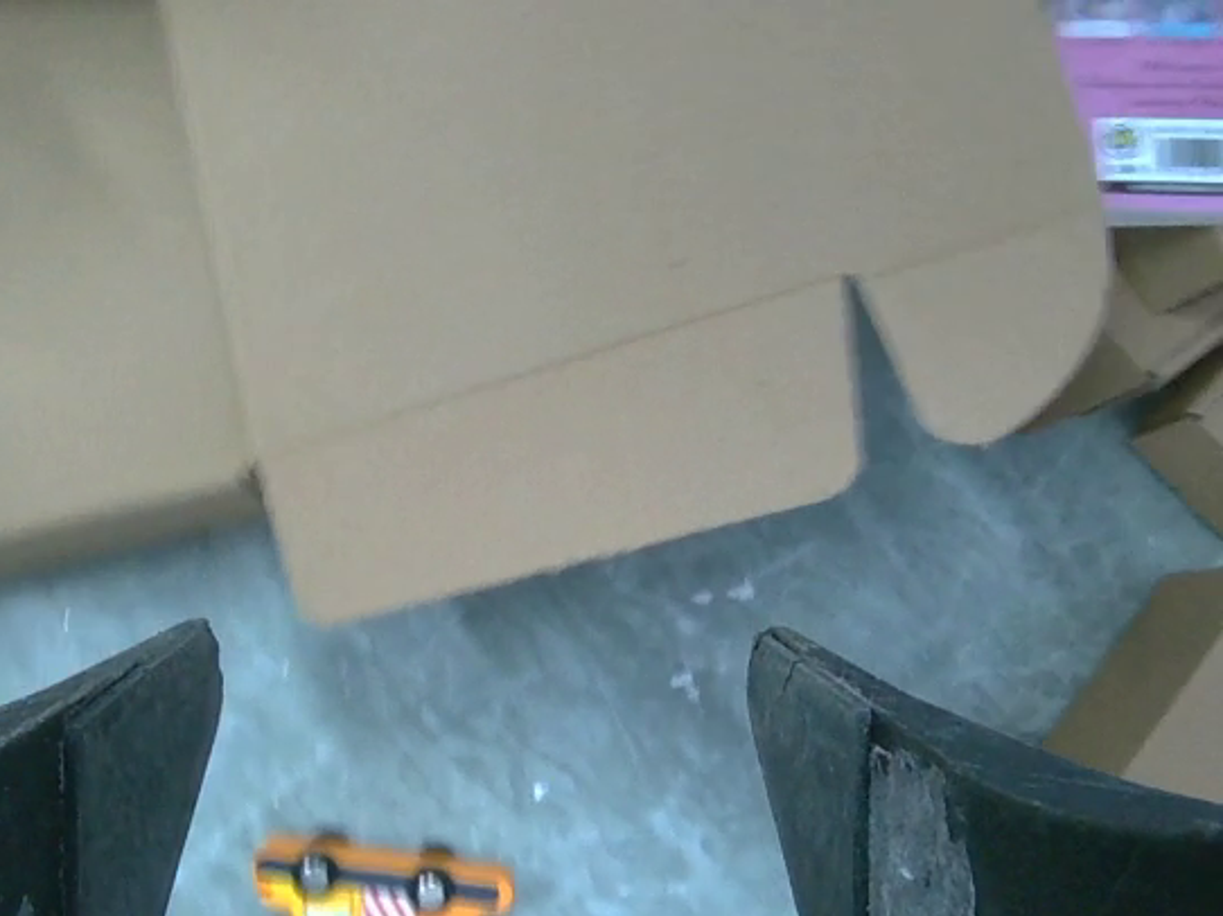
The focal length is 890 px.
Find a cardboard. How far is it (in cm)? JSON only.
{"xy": [538, 247], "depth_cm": 26.4}
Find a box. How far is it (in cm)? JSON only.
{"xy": [493, 276], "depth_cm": 26.5}
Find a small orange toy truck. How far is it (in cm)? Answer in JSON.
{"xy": [407, 908], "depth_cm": 29.8}
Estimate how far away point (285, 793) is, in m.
0.321
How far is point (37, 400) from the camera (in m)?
0.335
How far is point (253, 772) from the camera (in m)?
0.322
